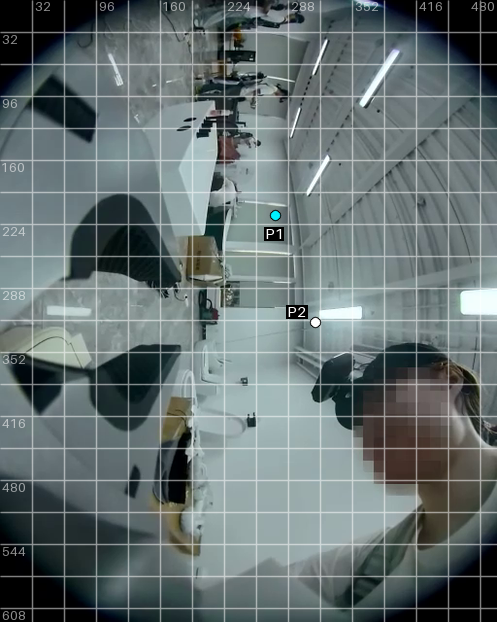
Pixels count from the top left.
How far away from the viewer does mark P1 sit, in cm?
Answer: 405 cm
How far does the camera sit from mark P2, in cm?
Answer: 357 cm
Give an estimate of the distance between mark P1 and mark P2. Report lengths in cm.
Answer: 343 cm
